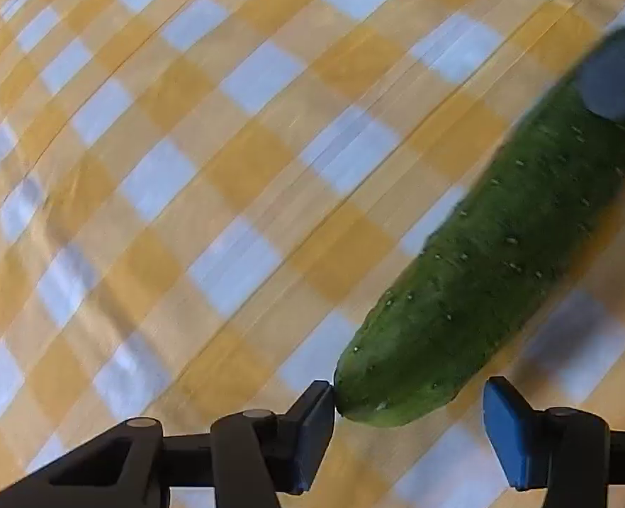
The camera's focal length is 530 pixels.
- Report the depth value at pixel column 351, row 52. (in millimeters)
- That's 214 mm.
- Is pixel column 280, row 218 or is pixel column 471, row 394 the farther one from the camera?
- Pixel column 280, row 218 sits farther back.
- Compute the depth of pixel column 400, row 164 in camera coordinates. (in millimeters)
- That's 194 mm.
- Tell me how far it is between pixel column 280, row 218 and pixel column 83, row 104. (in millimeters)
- Estimated: 136 mm.
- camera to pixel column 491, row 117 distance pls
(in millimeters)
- Close to 190 mm.
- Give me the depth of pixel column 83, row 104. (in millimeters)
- About 250 mm.
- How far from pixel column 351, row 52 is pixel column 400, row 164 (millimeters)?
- I get 59 mm.
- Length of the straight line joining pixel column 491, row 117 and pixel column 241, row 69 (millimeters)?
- My estimate is 112 mm.
